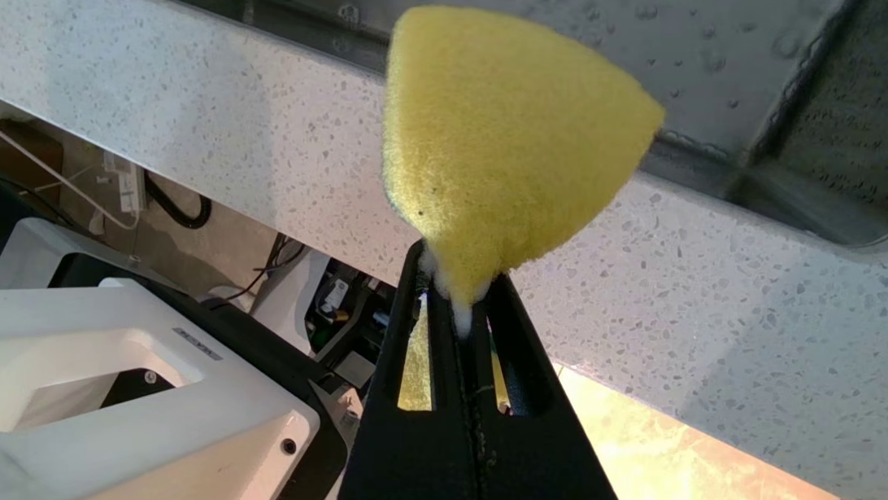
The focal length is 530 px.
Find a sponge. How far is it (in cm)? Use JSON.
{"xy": [520, 122], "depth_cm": 10.5}
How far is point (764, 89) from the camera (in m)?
0.389
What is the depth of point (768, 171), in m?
0.367
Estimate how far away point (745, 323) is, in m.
0.241
